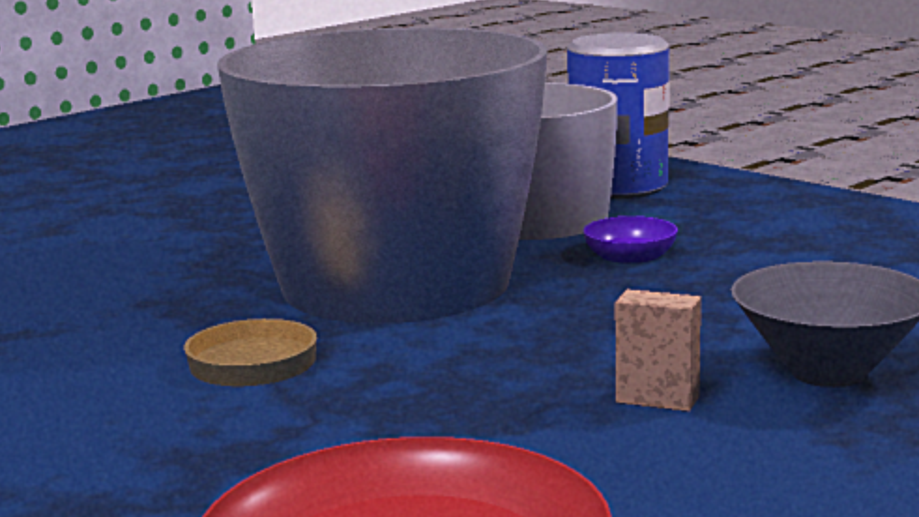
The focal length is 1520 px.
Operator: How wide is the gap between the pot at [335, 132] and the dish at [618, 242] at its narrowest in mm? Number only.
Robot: 51
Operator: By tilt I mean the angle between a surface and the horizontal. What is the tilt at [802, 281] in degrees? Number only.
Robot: 55
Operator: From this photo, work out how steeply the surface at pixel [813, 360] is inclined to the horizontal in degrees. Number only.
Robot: 53
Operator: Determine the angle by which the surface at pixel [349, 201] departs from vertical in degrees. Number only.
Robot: 11
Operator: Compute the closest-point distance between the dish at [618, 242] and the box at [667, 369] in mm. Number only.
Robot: 199
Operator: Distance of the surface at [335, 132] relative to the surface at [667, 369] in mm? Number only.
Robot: 224
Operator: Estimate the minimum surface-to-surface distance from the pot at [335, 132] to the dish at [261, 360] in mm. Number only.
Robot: 35
